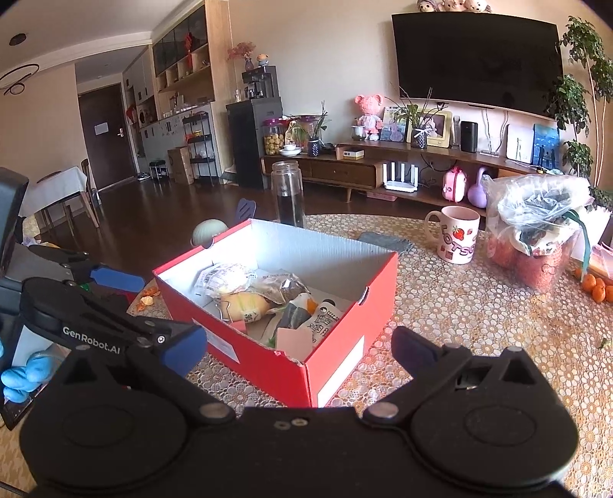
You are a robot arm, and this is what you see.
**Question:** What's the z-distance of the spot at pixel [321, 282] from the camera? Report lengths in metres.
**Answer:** 0.469 m

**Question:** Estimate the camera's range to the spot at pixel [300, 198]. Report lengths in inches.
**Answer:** 24.3 in

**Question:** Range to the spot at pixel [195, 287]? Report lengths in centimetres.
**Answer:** 44.7 cm

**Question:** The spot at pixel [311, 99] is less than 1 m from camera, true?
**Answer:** no

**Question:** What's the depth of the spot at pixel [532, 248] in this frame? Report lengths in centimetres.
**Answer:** 37.2 cm

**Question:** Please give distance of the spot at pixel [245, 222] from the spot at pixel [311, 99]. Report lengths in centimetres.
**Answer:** 224.8 cm

